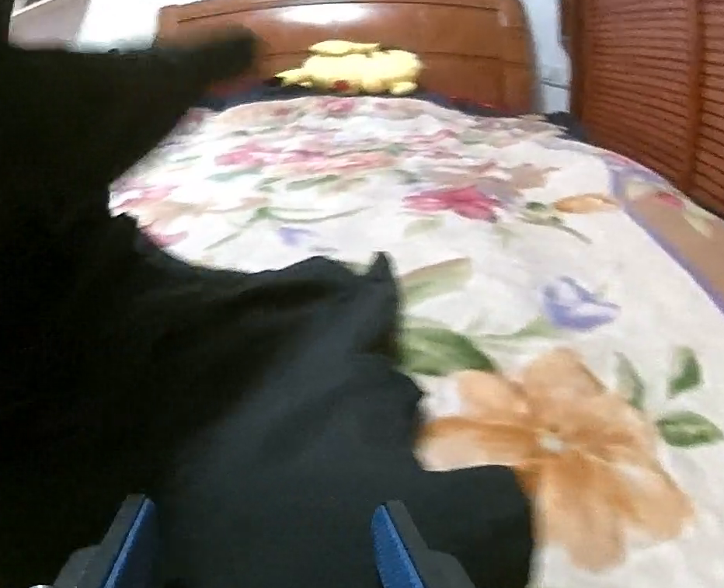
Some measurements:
Work out how far point 117,538 is from the camera's viewpoint. Give it in m. Reply in plain English.
Looks like 0.079 m.

Along the viewing direction, how far away is point 252,227? Give it in m. Reply in plain English.
Point 252,227 sits about 0.526 m away.

Range to point 624,347? Give it in m. Reply in plain English.
It's 0.320 m away.

